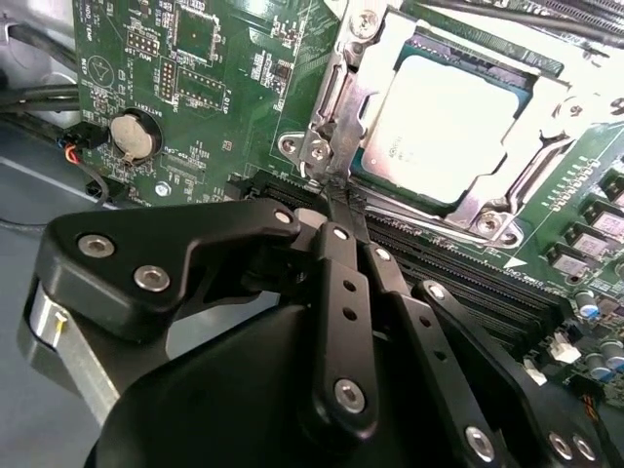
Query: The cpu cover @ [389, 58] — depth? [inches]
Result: ~4.8 in
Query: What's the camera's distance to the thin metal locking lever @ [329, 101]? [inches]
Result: ~5.3 in
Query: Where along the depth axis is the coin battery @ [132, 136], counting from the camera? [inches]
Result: ~6.5 in
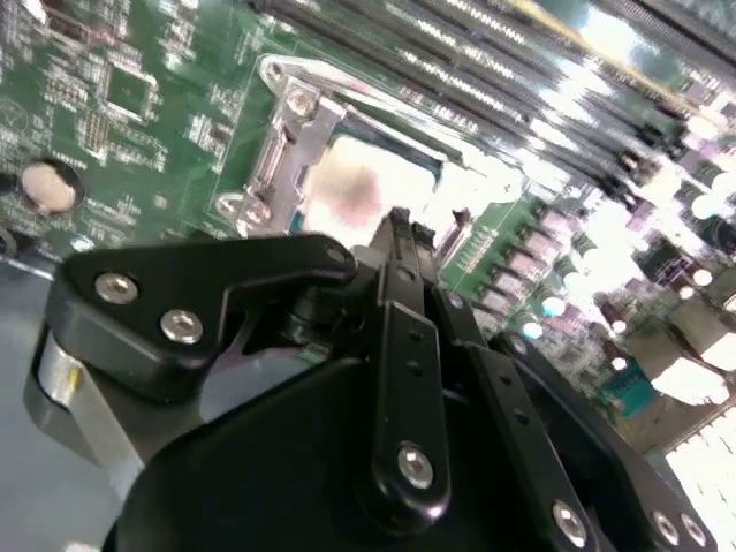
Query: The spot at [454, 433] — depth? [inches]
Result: ~3.3 in
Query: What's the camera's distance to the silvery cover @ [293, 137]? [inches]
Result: ~6.4 in
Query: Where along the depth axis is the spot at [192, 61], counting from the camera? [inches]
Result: ~6.1 in
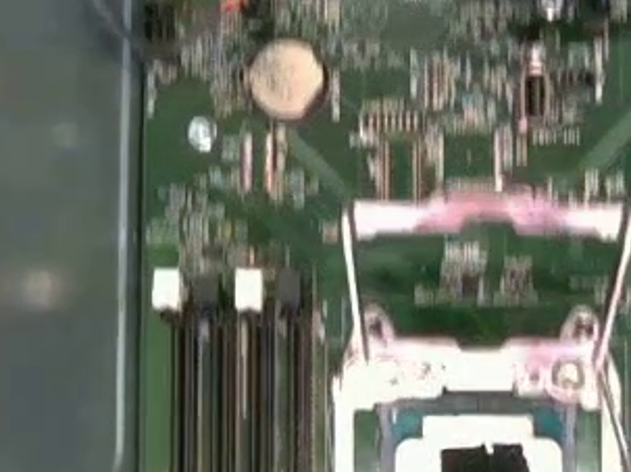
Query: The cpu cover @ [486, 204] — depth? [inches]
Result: ~8.6 in
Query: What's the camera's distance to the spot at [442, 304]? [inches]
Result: ~8.7 in
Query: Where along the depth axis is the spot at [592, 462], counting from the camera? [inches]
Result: ~8.5 in
